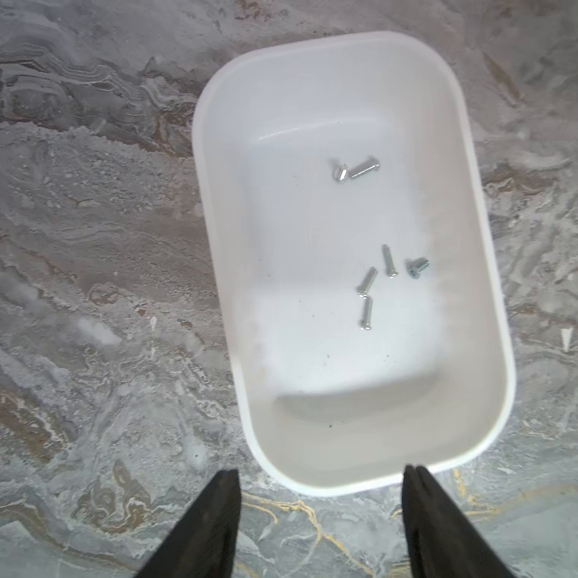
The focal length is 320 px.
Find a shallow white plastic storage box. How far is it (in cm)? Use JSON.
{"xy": [356, 404], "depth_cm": 24.4}
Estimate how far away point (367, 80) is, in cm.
21.8
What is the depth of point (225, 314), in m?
0.178
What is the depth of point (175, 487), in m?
0.237
